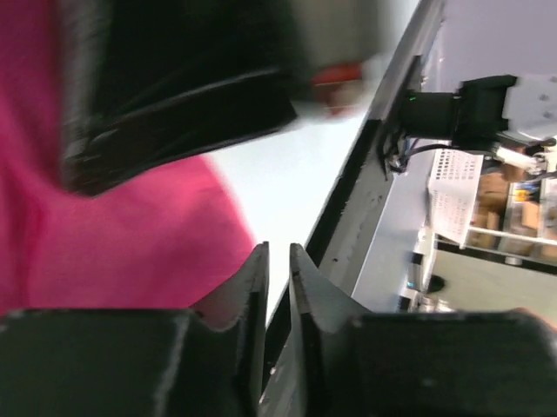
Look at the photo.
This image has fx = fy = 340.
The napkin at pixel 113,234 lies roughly 6.7 cm from the fingertips.
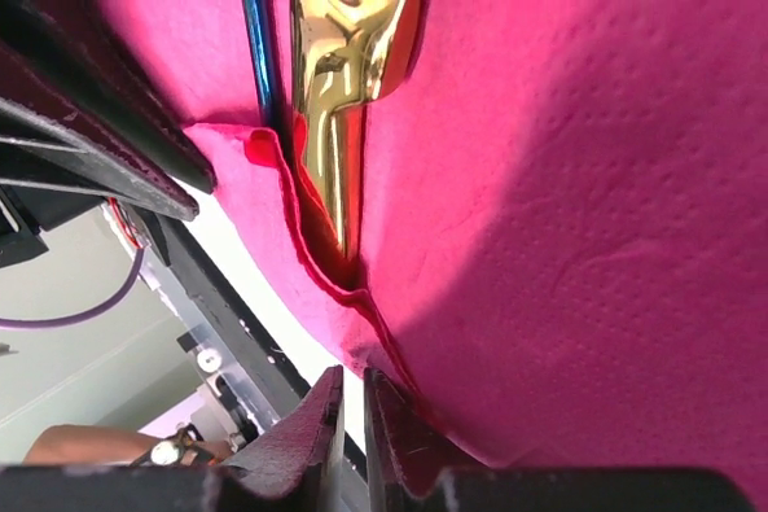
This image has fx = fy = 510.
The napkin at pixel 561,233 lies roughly 9.8 cm from the fingertips.
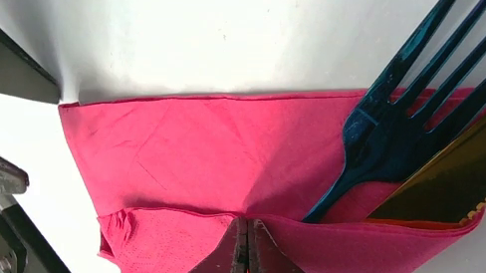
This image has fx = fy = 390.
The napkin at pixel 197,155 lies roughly 3.5 cm from the fingertips.
